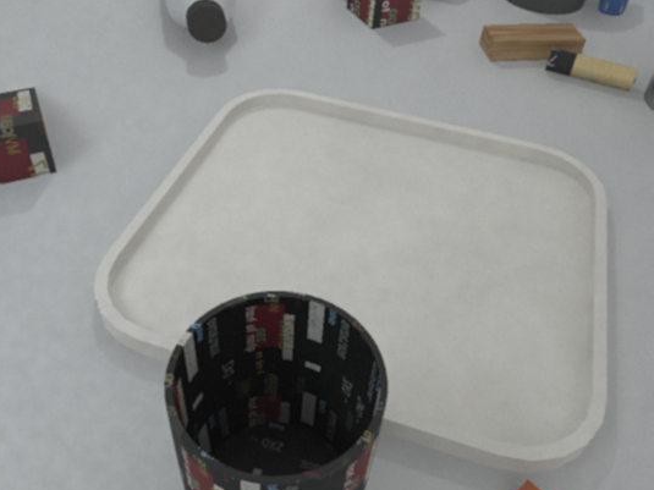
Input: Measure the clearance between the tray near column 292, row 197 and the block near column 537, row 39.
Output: 11.8 centimetres.
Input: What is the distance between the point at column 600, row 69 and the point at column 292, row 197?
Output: 27.7 centimetres.
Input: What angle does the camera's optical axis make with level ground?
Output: 46 degrees.
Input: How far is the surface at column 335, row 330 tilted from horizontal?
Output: 90 degrees.
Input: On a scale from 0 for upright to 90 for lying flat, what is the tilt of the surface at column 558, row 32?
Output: 90 degrees.
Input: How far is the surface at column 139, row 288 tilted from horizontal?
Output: 0 degrees.
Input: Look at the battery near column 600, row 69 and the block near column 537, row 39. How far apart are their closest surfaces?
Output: 0.6 centimetres.
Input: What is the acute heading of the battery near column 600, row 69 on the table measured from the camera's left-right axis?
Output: 24 degrees.
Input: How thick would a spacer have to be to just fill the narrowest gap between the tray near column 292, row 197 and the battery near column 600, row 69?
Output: 11.5 centimetres.
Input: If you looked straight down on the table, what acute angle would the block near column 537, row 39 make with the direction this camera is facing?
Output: 78 degrees.
